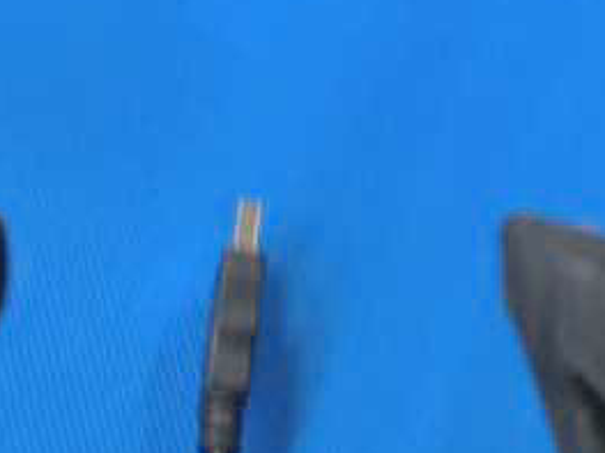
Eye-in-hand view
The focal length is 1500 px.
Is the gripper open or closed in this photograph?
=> The gripper is open.
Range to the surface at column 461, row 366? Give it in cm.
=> I'd say 26.8cm.
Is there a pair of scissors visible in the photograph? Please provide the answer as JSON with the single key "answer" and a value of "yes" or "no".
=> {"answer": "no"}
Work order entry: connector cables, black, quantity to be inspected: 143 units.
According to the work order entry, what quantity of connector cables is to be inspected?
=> 143 units
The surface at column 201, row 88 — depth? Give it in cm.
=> I'd say 29.6cm.
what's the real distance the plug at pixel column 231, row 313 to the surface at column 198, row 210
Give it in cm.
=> approx 3.1cm
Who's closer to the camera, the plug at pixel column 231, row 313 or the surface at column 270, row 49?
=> The plug at pixel column 231, row 313 is closer to the camera.
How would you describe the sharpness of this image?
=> Blurry and low in resolution.
